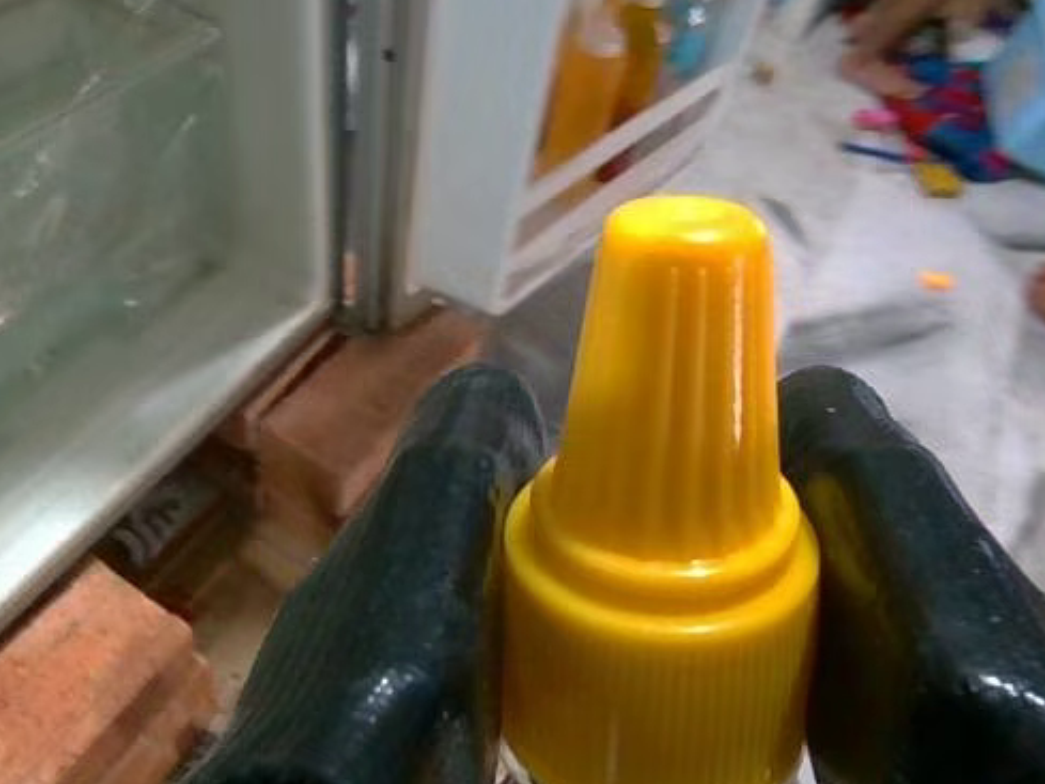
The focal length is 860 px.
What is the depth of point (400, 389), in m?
0.731
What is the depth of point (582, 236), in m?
0.728
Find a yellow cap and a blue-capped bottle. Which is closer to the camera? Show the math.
Yellow cap: pixel (667, 370), depth ≈ 6.4 cm
Blue-capped bottle: pixel (684, 7), depth ≈ 72.4 cm
Compare the depths: 6.4 < 72.4
Closer to the camera: yellow cap
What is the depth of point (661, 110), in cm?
73.5
